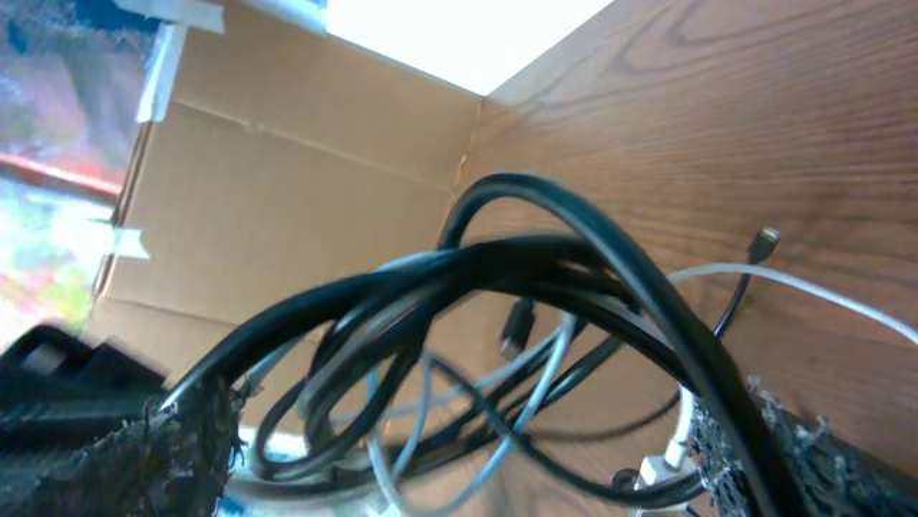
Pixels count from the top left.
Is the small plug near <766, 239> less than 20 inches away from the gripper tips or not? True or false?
True
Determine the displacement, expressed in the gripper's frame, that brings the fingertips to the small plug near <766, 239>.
Right by 7.7 inches, then down by 1.6 inches, then forward by 7.8 inches
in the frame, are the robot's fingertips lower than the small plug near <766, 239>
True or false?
True
